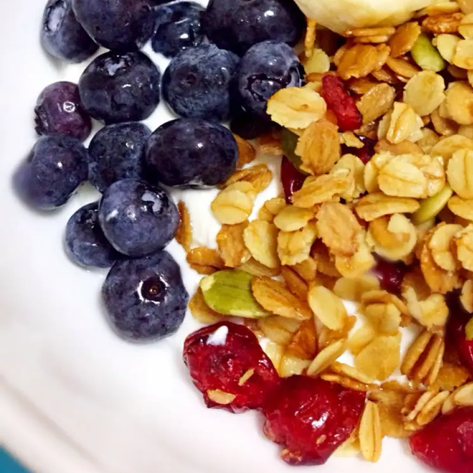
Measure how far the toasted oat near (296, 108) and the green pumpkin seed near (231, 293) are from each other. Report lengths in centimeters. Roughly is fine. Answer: 3
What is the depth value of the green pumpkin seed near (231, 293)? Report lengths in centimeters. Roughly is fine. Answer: 18
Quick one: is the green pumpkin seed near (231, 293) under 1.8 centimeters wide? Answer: yes
